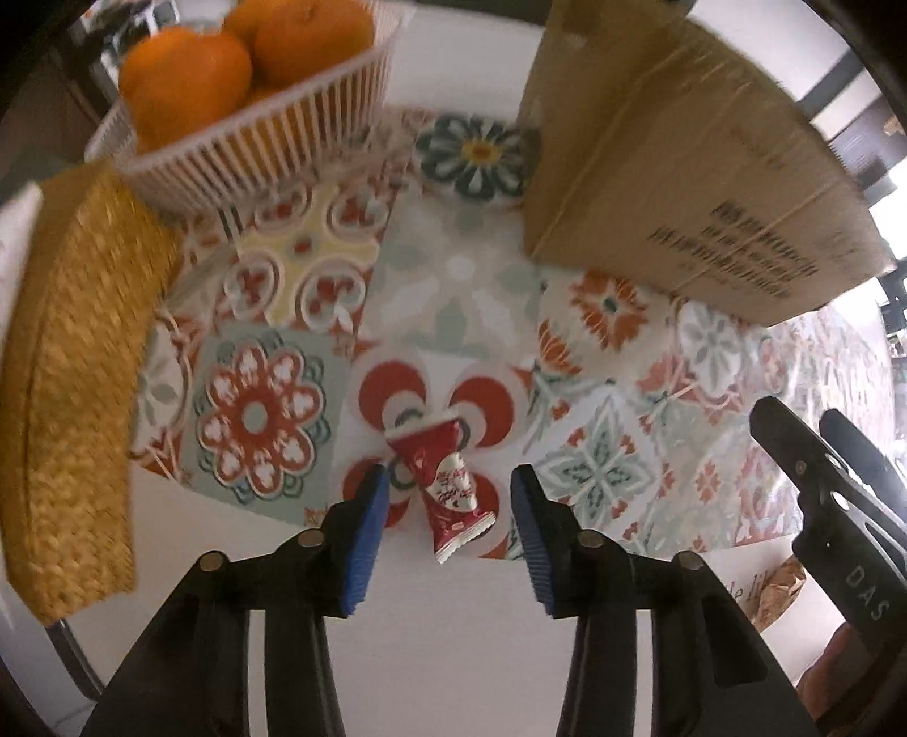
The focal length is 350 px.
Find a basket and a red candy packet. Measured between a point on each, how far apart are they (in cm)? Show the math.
Basket: at (241, 157), depth ≈ 13.5 cm
Red candy packet: at (426, 444), depth ≈ 15.1 cm
Difference in the image plane ≈ 18.4 cm
Depth difference = 15.1 - 13.5 = 1.6 cm
Distance = sqrt(difference in the image plane^2 + depth difference^2) = sqrt(18.4^2 + 1.6^2) = 18.5 cm
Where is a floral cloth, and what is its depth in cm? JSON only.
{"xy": [332, 310], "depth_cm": 17.2}
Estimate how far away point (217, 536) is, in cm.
14.5
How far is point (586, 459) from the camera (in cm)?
17.2
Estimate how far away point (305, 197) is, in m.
0.182
